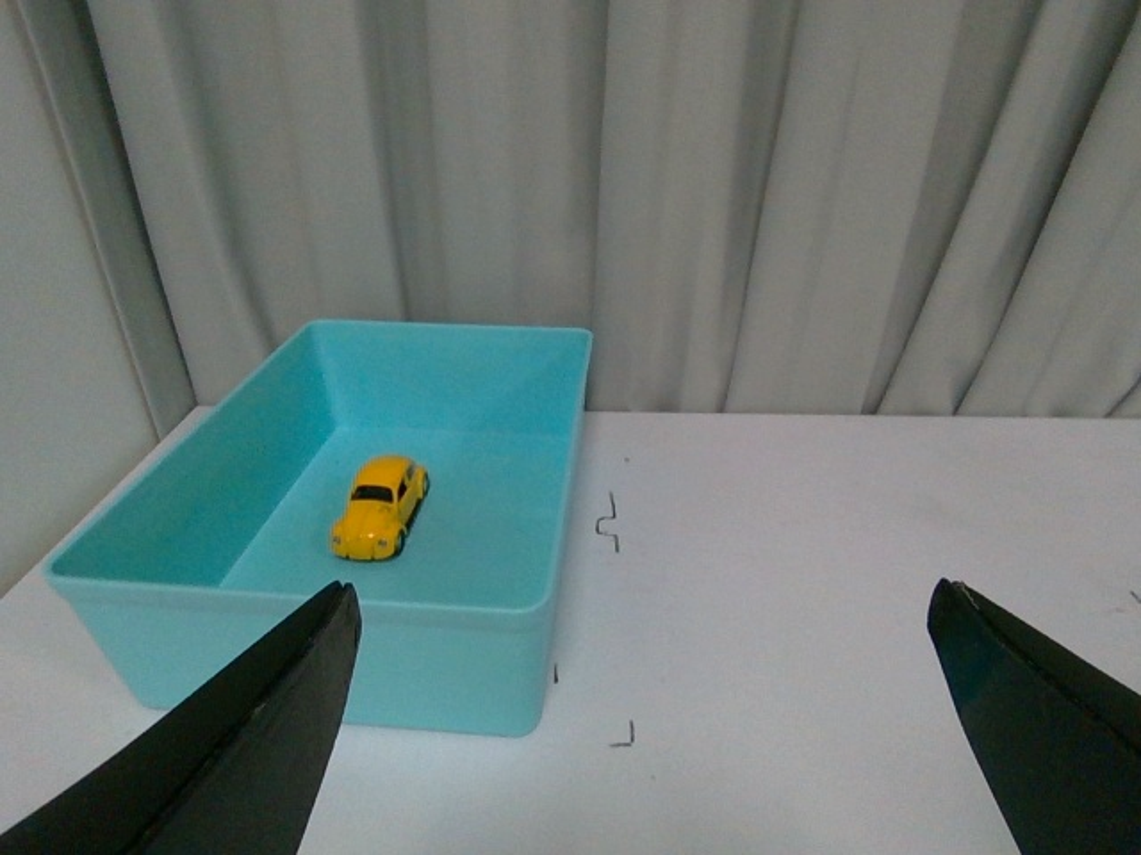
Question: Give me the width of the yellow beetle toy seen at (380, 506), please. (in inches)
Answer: Probably around 1.6 inches.

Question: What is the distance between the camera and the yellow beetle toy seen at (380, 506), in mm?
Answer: 471 millimeters, roughly.

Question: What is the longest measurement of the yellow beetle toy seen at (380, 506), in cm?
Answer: About 7.8 centimeters, I think.

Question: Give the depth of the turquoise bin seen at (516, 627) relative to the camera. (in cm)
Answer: 31.4 centimeters, roughly.

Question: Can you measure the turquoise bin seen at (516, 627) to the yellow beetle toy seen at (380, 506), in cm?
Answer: About 19.0 centimeters, straight-line.

